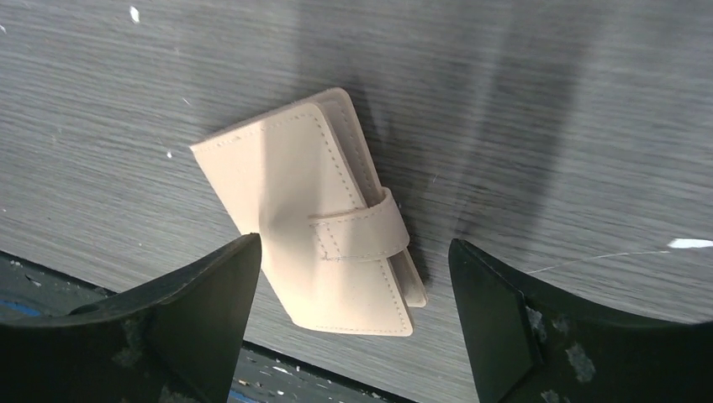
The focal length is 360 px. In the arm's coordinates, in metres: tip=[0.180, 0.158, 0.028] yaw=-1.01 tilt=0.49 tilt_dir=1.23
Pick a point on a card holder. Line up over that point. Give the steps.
Card holder: at (286, 164)
Spot straight below the gripper: (351, 243)
Error right in the image ≈ -0.023 m
Error up in the image ≈ 0.035 m
Image right, in the arm's axes = (cos(yaw), sin(yaw)) = (cos(-1.01), sin(-1.01)) = (0.532, -0.847)
Image up, in the arm's axes = (-sin(yaw), cos(yaw)) = (0.847, 0.532)
Move = error right × image right + error up × image up = -0.023 × (0.532, -0.847) + 0.035 × (0.847, 0.532) = (0.017, 0.038) m
Target = tip + move = (0.180, 0.158) + (0.017, 0.038) = (0.197, 0.196) m
Length of the move = √(0.017² + 0.038²) = 0.042 m
Already lined up (within 0.02 m)? 0.042 ≥ 0.02, so no
